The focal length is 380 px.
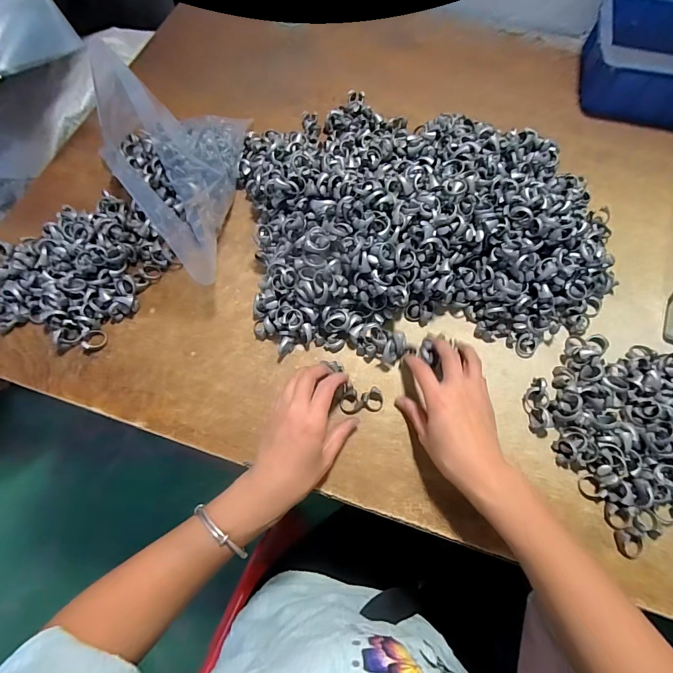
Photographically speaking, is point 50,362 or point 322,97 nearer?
point 50,362

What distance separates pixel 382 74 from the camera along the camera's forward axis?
599 mm

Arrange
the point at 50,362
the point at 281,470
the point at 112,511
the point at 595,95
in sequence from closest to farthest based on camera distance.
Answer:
the point at 281,470 < the point at 50,362 < the point at 595,95 < the point at 112,511

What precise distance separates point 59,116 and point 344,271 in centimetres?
52.7

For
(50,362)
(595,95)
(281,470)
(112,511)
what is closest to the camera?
(281,470)

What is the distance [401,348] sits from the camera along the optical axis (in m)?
0.411

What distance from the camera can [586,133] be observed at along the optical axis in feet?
1.803

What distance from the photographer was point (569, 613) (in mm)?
281

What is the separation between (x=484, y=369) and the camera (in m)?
0.424

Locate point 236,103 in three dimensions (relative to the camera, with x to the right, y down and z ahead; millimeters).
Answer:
(-148, -344, 559)

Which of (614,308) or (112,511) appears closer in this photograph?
(614,308)

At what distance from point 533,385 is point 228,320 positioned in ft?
1.138

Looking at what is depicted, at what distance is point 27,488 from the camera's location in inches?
44.95

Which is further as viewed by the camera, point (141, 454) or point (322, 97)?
point (141, 454)

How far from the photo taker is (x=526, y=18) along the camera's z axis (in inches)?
24.62

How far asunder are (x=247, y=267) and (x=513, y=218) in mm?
309

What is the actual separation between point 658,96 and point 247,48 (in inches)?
24.00

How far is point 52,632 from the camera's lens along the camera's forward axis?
0.273 meters

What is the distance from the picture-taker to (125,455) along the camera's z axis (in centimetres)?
118.0

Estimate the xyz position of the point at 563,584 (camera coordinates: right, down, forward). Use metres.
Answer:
(0.172, 0.188, 0.286)

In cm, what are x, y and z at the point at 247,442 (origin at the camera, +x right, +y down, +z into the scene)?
(-9.2, 11.0, 39.1)

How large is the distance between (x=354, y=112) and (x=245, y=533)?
54.1cm

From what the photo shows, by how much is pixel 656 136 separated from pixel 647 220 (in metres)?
0.156
